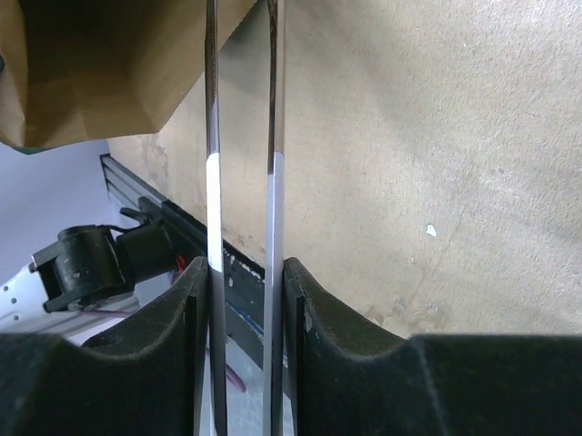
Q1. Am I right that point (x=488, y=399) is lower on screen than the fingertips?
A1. Yes.

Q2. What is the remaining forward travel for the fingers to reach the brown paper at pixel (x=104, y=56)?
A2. 154 millimetres in the pointing direction.

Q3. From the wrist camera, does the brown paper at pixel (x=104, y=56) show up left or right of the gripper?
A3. It's left for the brown paper at pixel (x=104, y=56).

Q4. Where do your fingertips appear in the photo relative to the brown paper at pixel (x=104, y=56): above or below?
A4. In the photo, the fingertips are below the brown paper at pixel (x=104, y=56).

